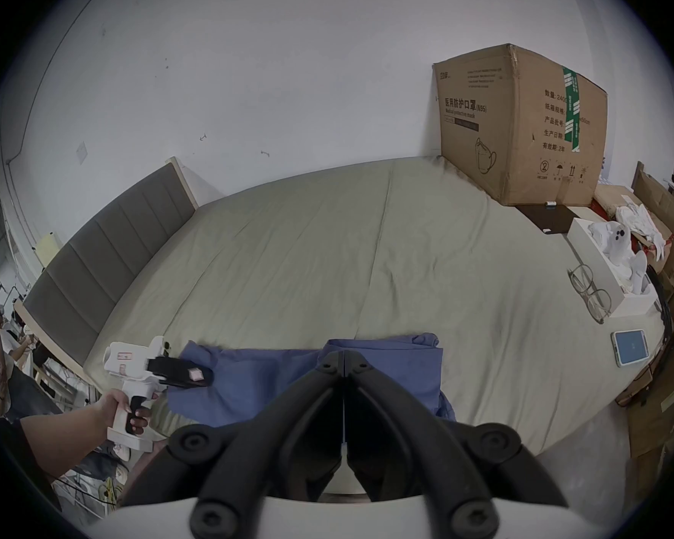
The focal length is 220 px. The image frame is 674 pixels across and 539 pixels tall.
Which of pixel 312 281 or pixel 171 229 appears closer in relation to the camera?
pixel 312 281

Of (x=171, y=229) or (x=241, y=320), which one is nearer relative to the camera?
(x=241, y=320)

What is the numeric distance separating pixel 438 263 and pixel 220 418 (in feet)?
1.568

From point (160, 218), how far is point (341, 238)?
1.040 m

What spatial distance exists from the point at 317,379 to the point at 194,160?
1436mm

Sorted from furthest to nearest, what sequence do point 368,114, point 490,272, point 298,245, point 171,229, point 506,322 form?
point 171,229 > point 368,114 > point 298,245 > point 490,272 > point 506,322

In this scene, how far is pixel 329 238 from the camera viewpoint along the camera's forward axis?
21.53 inches

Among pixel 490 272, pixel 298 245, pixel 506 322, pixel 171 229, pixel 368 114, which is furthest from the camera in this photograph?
pixel 171 229

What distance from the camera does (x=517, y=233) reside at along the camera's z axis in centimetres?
41.9

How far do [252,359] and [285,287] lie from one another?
0.170m

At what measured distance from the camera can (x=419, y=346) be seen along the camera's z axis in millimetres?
279

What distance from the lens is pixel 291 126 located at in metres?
0.910

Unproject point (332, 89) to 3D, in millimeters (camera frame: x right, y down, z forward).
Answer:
(-26, -842, 781)

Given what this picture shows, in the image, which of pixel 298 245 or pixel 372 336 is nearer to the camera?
pixel 372 336

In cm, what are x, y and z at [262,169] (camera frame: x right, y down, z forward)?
(-41.4, -55.1, 107.2)

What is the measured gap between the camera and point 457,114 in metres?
0.643

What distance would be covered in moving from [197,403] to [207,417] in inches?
1.40

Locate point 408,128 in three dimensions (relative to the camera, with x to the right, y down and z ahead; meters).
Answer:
(0.356, -0.705, 0.892)

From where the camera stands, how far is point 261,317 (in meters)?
0.400

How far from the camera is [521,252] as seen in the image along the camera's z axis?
37.5 centimetres

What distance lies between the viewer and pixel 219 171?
107.0 centimetres

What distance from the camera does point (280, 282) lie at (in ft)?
1.521

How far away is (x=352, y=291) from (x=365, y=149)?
883 mm
